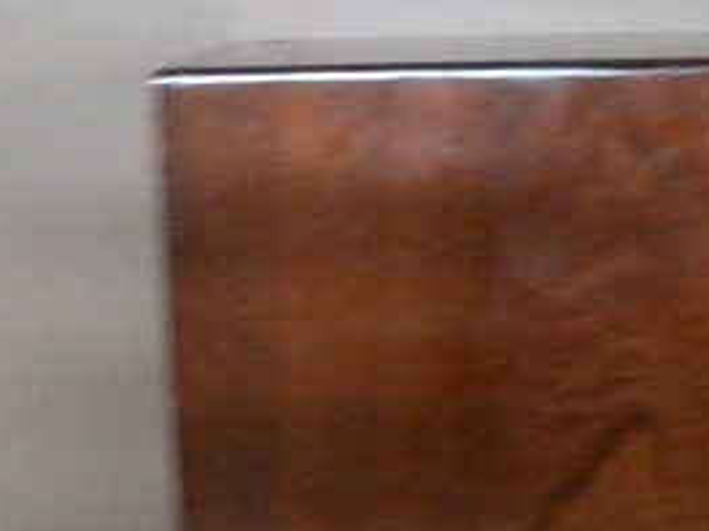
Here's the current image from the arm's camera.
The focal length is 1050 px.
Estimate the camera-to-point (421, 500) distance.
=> Roughly 36.3 centimetres
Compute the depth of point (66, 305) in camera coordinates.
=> Roughly 56.5 centimetres
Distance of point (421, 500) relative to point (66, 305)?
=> Roughly 27.7 centimetres
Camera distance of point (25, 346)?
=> Roughly 57.0 centimetres
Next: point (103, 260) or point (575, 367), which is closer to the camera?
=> Point (575, 367)
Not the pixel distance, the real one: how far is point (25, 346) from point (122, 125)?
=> Roughly 13.7 centimetres
